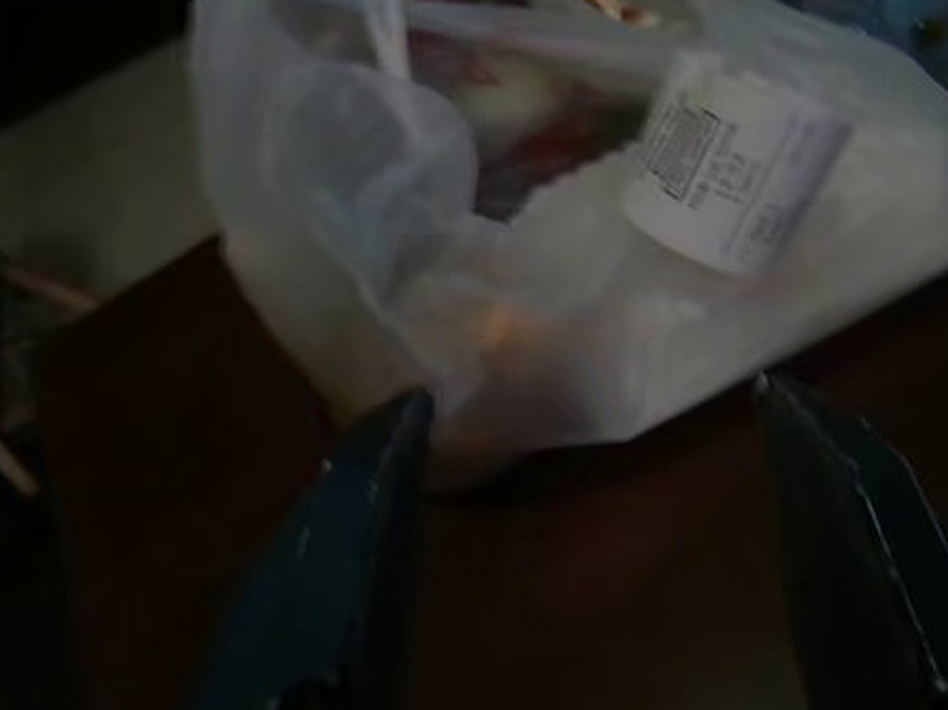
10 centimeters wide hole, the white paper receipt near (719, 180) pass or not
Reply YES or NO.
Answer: YES
